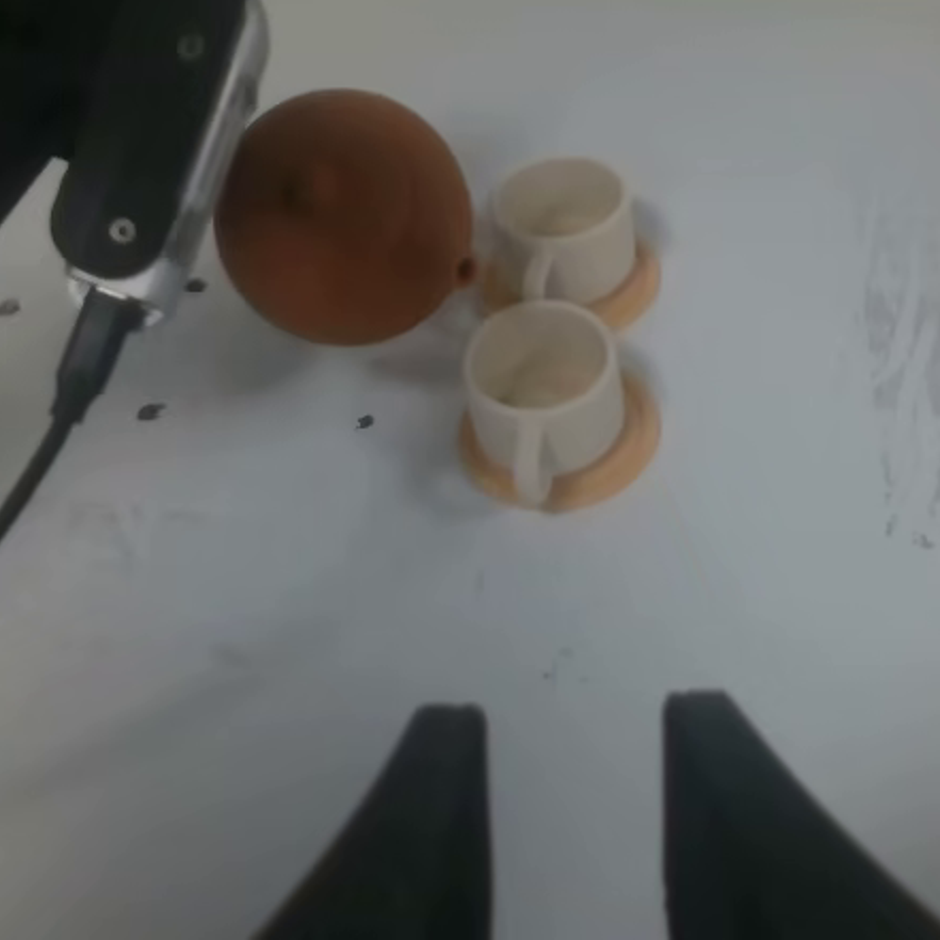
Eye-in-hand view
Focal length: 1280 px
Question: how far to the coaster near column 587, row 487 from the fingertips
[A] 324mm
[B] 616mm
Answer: A

